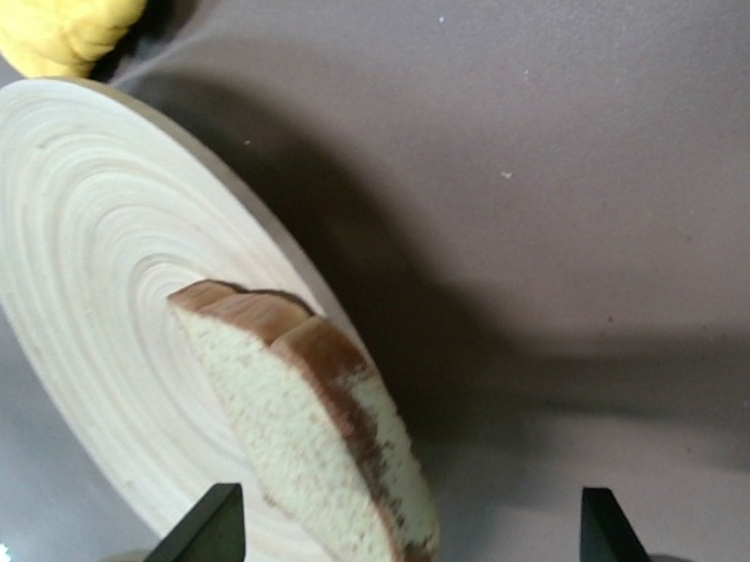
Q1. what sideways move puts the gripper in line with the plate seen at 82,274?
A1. 191 millimeters left.

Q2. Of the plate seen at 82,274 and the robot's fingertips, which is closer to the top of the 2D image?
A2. The plate seen at 82,274.

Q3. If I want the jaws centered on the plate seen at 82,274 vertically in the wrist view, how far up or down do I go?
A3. 52 millimeters up.

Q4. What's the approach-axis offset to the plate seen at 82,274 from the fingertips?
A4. 153 millimeters.

